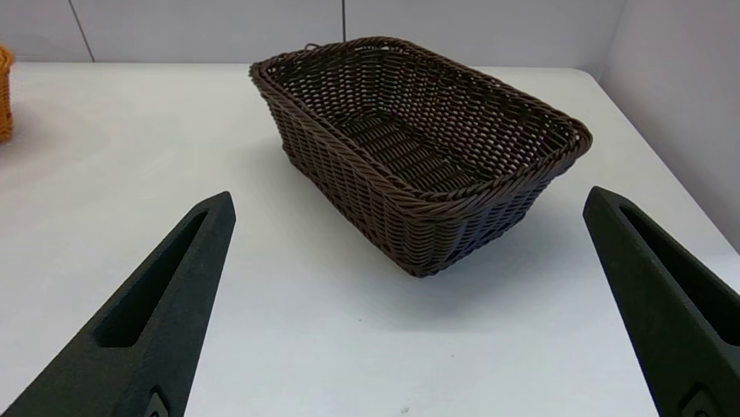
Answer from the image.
In this image, the depth of the surface at (541, 327) is roughly 33 centimeters.
The surface at (79, 226) sits 42 centimeters from the camera.
The camera's distance to the surface at (61, 80) is greater than its distance to the surface at (114, 262) by 32 centimeters.
